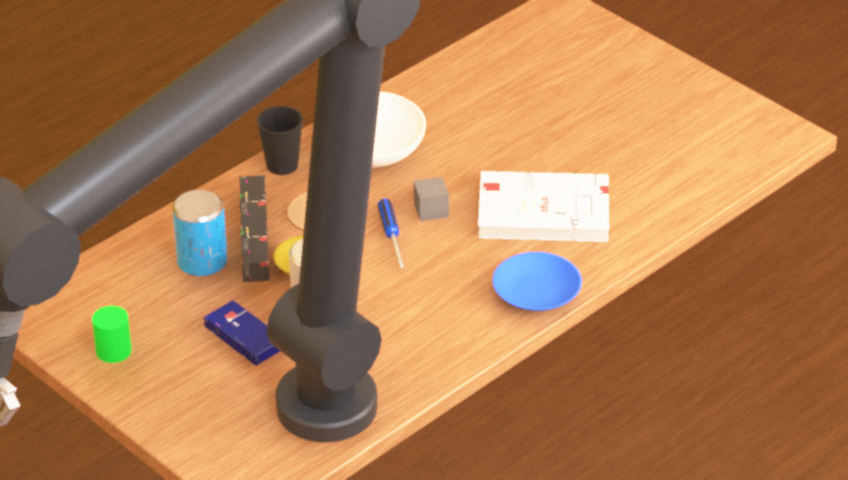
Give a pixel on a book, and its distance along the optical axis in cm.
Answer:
(544, 206), 376.9 cm

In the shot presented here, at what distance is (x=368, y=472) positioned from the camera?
4706mm

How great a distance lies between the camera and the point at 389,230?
3736mm

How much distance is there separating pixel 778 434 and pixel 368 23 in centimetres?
199.2

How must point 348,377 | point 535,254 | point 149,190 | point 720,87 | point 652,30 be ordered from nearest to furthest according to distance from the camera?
point 348,377 → point 535,254 → point 720,87 → point 149,190 → point 652,30

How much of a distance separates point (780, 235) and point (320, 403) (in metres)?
2.045

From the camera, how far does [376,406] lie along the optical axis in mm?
3447

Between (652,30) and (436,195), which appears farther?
(652,30)

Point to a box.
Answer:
[241,332]

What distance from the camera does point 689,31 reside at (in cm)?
580.8

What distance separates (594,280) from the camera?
144.62 inches

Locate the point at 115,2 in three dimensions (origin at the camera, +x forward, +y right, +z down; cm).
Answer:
(591.4, -72.5, -55.8)

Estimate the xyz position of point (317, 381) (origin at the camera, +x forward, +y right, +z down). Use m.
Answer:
(3.380, -0.143, 0.190)

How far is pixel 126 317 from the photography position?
11.550 feet

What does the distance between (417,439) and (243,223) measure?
1.155m

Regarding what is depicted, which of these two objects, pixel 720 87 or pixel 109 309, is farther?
pixel 720 87

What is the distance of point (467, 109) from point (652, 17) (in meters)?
1.937

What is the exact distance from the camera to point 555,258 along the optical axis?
3680 millimetres

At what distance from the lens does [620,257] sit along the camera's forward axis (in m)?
3.713
